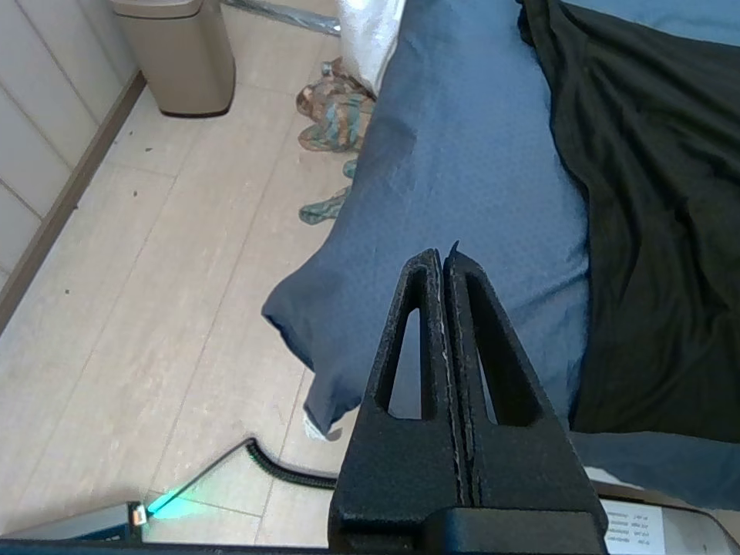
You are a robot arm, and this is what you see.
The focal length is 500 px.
(1) Determine the distance from pixel <453, 232> to pixel <596, 145>.
1) 9.8 centimeters 2) 17.1 centimeters
Solution: 2
(2) Tell me which of pixel <233, 354> and pixel <453, 232> sits nearer to the lens.
1) pixel <233, 354> 2) pixel <453, 232>
Solution: 2
(3) Tell me the distance from the viewpoint to pixel <596, 145>.
1) 230.4 centimeters 2) 46.4 centimeters 3) 135.0 centimeters 4) 79.1 centimeters
Solution: 2
